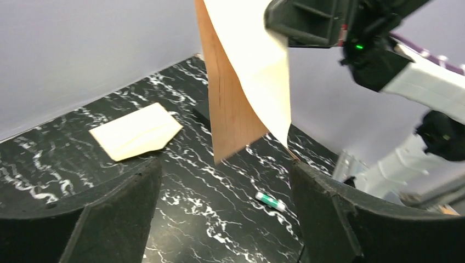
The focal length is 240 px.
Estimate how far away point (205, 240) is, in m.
0.538
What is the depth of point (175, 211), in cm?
56.1
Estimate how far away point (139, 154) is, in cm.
62.5
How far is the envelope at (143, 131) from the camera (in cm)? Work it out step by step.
Actual span ≈ 22.1 cm
Edges: (103, 148), (175, 119)
Span in pixels = √((175 − 103)² + (148 − 119)²) = 78 px
Depth = focal length × actual span ÷ span in pixels = 240 × 22.1 ÷ 78 = 68.0 cm
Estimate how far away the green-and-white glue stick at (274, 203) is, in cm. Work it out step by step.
Actual span ≈ 9.0 cm
Edges: (255, 194), (285, 209)
Span in pixels = √((285 − 255)² + (209 − 194)²) = 34 px
Depth = focal length × actual span ÷ span in pixels = 240 × 9.0 ÷ 34 = 63.5 cm
